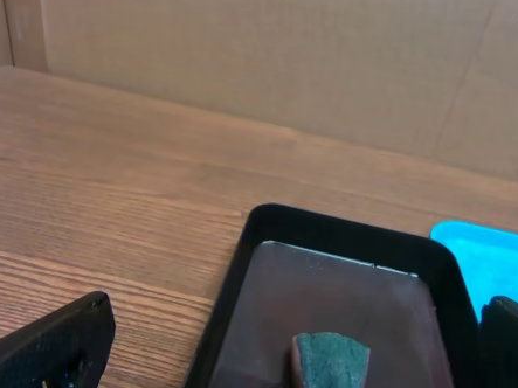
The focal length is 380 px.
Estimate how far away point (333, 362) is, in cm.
23.8
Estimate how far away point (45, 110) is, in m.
0.520
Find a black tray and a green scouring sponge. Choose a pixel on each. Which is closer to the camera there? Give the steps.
Black tray: at (399, 251), depth: about 35.6 cm
Green scouring sponge: at (329, 357), depth: about 24.1 cm
Compare the depths: 24.1 < 35.6
Closer to the camera: green scouring sponge
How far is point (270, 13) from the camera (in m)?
0.550
